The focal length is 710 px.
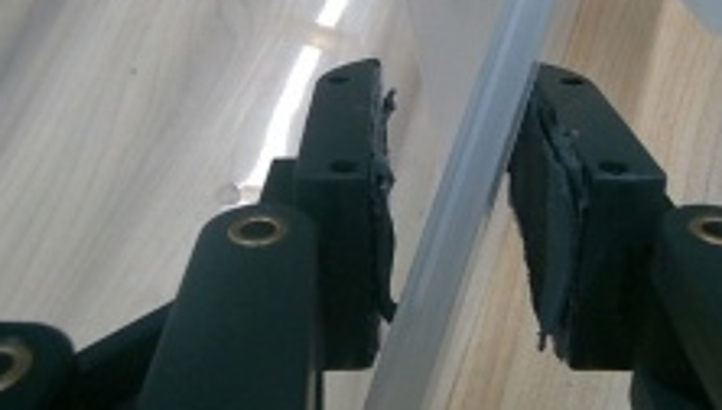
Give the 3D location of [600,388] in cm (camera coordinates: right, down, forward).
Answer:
(5.3, 4.0, 15.7)

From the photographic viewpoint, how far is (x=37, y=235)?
7.61 inches

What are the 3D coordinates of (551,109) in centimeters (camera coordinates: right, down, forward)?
(2.6, -1.3, 9.3)

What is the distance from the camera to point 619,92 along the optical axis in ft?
0.59

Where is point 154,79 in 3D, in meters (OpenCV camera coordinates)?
(-0.059, -0.036, 0.205)

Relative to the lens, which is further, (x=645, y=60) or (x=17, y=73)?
(x=17, y=73)

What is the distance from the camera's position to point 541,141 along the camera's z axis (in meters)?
0.09

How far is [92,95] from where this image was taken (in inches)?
8.12

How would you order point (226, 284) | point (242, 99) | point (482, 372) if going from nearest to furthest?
point (226, 284) < point (482, 372) < point (242, 99)

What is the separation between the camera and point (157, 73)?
205mm

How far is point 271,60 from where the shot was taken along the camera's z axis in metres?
0.20

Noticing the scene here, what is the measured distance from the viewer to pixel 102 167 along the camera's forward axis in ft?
0.65

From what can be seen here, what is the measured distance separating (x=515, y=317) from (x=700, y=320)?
0.10m

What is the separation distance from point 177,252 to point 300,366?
0.13 meters

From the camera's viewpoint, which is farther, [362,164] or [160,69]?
[160,69]

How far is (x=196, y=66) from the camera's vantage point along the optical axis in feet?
0.67

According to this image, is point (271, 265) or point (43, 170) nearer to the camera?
point (271, 265)

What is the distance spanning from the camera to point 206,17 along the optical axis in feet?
0.69

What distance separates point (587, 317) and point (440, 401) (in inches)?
3.25

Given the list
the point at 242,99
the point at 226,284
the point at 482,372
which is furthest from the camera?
the point at 242,99

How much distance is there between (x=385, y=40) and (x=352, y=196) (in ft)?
0.41

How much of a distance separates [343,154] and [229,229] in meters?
0.02

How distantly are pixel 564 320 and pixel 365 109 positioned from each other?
3.8cm
